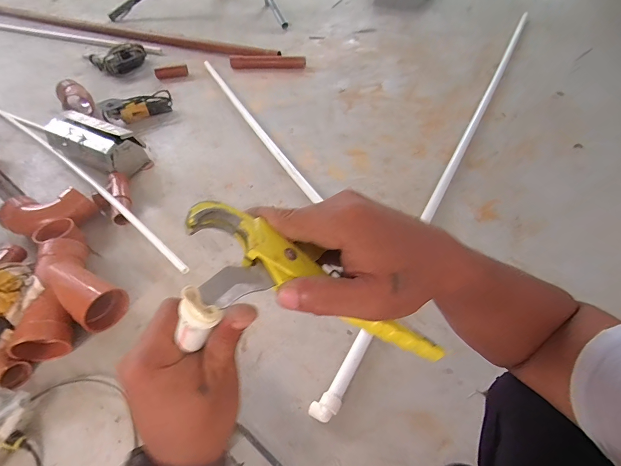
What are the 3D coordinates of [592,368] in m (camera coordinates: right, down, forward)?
(0.230, 0.110, 0.264)

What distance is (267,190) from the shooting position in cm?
115.8

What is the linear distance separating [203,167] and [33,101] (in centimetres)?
111.9

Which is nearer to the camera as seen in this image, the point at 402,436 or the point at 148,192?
the point at 402,436

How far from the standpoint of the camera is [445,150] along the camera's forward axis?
1351mm

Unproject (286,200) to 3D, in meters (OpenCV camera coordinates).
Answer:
(-0.083, -0.111, 1.101)

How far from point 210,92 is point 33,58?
4.564 feet

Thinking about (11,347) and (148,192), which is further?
(148,192)

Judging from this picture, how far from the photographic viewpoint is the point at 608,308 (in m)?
0.94

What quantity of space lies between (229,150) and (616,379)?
129.0cm

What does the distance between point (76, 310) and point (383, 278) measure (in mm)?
856

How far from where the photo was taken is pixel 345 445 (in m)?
0.67

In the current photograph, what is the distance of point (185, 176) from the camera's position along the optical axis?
1229mm

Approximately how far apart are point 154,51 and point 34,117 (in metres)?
0.79

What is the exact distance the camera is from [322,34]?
212.3 cm

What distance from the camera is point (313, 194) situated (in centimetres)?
108.1

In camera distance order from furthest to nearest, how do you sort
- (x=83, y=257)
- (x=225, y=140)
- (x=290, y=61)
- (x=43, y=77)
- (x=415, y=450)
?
(x=43, y=77) → (x=290, y=61) → (x=225, y=140) → (x=83, y=257) → (x=415, y=450)

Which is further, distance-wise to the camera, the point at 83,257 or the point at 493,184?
the point at 493,184

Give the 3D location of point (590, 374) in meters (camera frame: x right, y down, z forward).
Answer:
(0.226, 0.114, 0.262)

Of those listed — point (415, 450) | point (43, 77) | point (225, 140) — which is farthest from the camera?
point (43, 77)

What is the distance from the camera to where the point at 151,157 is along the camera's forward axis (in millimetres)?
1297

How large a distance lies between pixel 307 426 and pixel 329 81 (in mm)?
1639

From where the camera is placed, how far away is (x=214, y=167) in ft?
4.12
